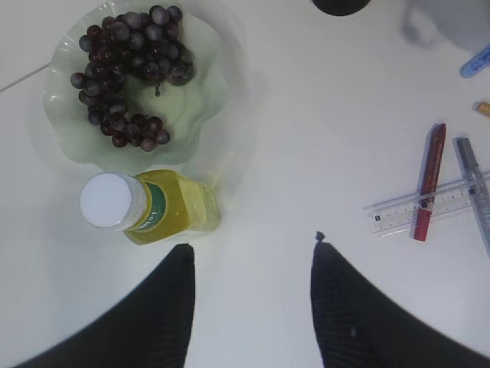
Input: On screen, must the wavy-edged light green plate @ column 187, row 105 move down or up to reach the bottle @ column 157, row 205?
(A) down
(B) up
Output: A
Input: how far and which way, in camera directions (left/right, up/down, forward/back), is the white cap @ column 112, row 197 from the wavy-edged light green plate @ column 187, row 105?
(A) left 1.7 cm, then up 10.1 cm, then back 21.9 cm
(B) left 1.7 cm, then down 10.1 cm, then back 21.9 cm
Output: B
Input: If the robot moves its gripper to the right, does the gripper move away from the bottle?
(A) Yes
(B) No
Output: A
